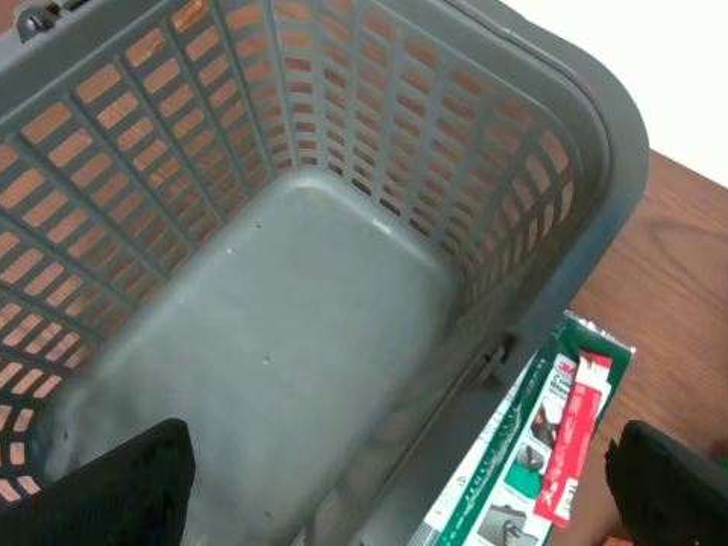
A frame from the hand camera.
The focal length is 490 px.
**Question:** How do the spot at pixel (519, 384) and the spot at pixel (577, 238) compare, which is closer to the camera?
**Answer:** the spot at pixel (577, 238)

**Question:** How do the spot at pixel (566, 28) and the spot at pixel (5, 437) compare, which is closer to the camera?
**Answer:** the spot at pixel (5, 437)

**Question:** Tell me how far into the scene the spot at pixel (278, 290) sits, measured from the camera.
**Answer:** 47.3 centimeters

